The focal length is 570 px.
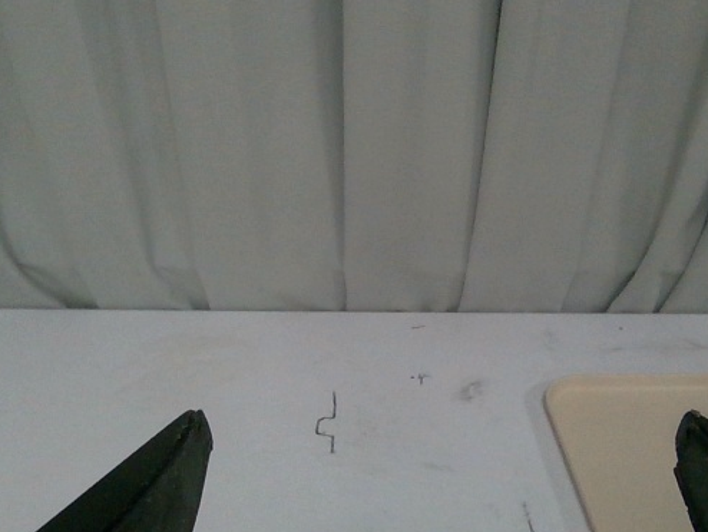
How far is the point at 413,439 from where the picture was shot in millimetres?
440

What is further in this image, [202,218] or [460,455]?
[202,218]

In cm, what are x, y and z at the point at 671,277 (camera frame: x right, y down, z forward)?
(32.3, 1.2, 56.5)

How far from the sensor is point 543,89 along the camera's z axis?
461mm

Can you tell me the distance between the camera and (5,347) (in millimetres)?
561

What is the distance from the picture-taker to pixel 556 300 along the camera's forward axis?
58.5 centimetres

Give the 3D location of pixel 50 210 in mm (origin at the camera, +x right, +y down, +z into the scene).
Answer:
(-277, -51, 536)

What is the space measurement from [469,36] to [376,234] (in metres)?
0.185

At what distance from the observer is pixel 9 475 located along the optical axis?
1.373ft

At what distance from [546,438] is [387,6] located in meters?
0.351

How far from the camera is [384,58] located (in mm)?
450

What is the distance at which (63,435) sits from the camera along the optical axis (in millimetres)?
453

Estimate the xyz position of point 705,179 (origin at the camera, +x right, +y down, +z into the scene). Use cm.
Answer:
(31.8, -7.8, 50.5)

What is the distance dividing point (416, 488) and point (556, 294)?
0.906ft

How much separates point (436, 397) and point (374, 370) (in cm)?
6.5

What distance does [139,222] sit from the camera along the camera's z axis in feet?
1.756

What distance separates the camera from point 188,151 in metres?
0.489

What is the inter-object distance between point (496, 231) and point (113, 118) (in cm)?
34.4

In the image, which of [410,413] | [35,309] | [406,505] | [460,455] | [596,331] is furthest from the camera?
[35,309]

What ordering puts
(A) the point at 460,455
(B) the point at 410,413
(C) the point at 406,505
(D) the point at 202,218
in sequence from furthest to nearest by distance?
(D) the point at 202,218
(B) the point at 410,413
(A) the point at 460,455
(C) the point at 406,505

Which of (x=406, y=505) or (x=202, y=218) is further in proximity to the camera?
(x=202, y=218)

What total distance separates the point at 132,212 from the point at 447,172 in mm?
285

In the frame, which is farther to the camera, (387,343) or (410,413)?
(387,343)
